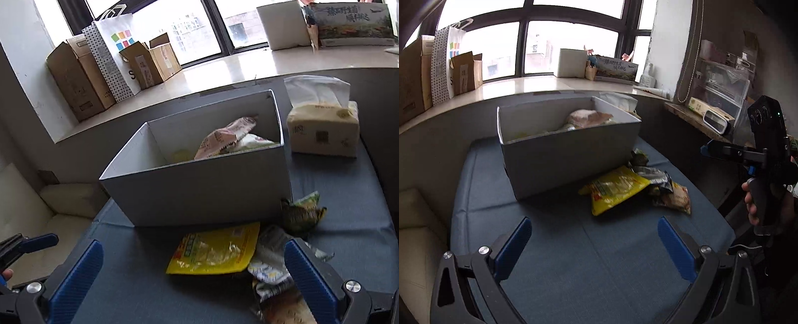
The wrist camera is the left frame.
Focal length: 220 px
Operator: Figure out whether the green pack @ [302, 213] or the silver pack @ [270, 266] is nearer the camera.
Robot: the silver pack
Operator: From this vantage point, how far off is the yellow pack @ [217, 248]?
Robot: 260 millimetres
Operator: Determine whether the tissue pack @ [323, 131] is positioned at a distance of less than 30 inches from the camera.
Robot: yes
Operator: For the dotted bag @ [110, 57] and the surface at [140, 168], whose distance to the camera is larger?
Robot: the dotted bag @ [110, 57]
